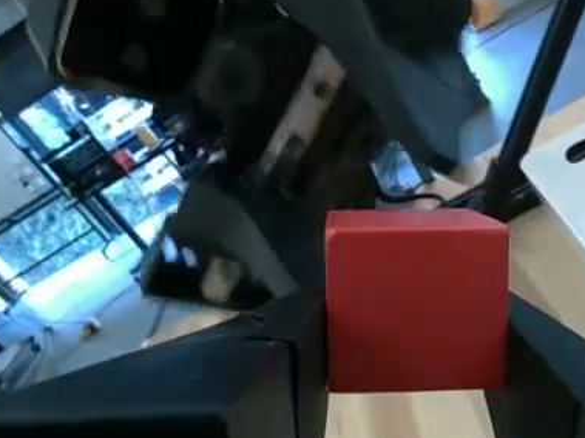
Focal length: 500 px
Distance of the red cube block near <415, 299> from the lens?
The depth is 3.4 inches.
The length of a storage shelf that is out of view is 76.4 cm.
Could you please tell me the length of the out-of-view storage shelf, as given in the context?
The out-of-view storage shelf is 76.4 cm long.
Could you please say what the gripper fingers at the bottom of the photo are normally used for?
They are normally used for grasping and holding objects.
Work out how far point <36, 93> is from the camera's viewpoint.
Somewhere near 166.7 inches.
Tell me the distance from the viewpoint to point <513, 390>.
About 3.0 inches from the camera.
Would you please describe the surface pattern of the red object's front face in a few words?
Plain red, with no visible pattern
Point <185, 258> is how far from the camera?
7.5 inches.
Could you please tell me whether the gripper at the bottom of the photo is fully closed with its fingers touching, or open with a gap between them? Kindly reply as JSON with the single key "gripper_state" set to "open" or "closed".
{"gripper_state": "open"}
